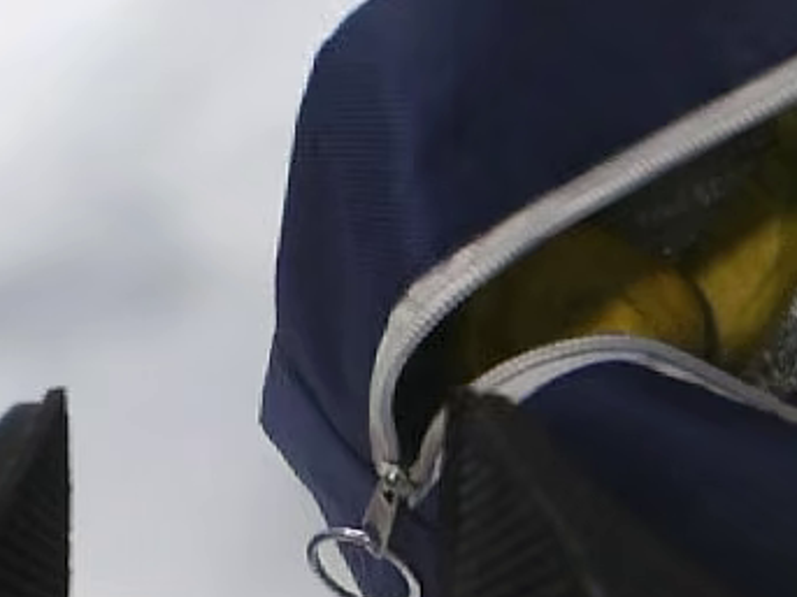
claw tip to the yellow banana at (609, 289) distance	8.0in
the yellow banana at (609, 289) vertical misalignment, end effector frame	down 2.6in
